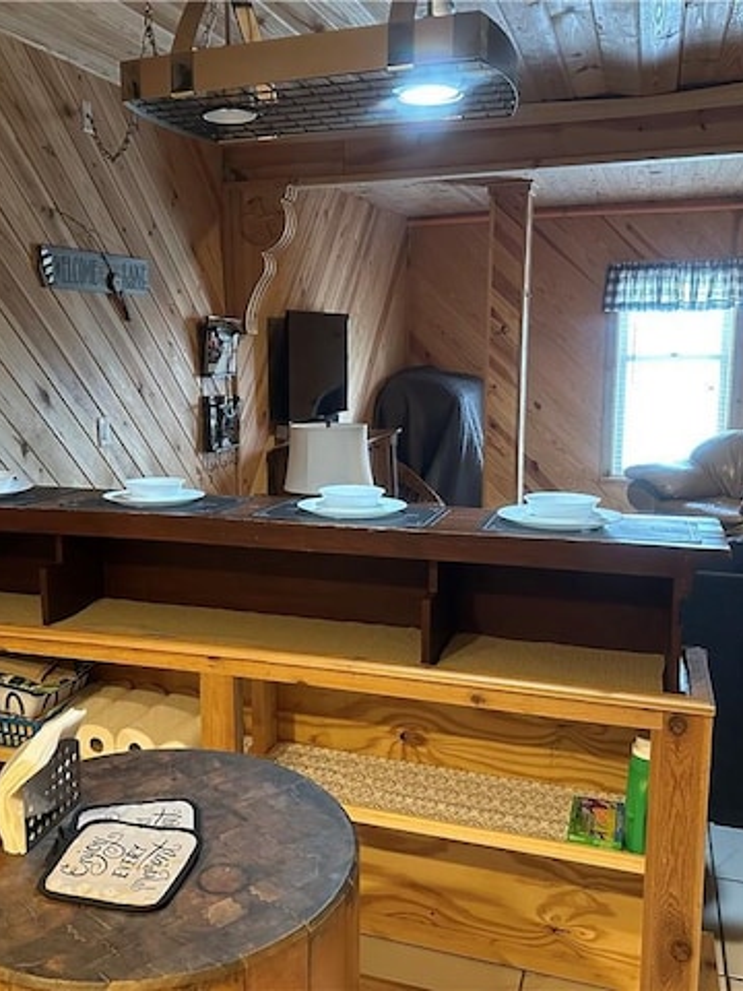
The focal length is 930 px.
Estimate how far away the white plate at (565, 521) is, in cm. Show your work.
Edge pixels: (495, 514), (618, 519)
Real size ≈ 27.6 cm
Apparent size = sqrt((618 - 495)^2 + (519 - 514)^2) = 123 px
Distance from the camera = focal length * real size / apparent size = 930 * 27.6 / 123 = 208.7 cm
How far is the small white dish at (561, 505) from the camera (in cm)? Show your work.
Edge pixels: (522, 503), (598, 504)
Real size ≈ 17.2 cm
Apparent size = sqrt((598 - 522)^2 + (504 - 503)^2) = 76 px
Distance from the camera = focal length * real size / apparent size = 930 * 17.2 / 76 = 210.5 cm
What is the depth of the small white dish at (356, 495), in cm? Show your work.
Edge pixels: (319, 495), (384, 496)
Real size ≈ 16.1 cm
Apparent size = sqrt((384 - 319)^2 + (496 - 495)^2) = 65 px
Distance from the camera = focal length * real size / apparent size = 930 * 16.1 / 65 = 230.4 cm
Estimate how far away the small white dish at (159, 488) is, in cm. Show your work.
Edge pixels: (125, 488), (186, 487)
Real size ≈ 15.9 cm
Apparent size = sqrt((186 - 125)^2 + (488 - 487)^2) = 61 px
Distance from the camera = focal length * real size / apparent size = 930 * 15.9 / 61 = 242.4 cm
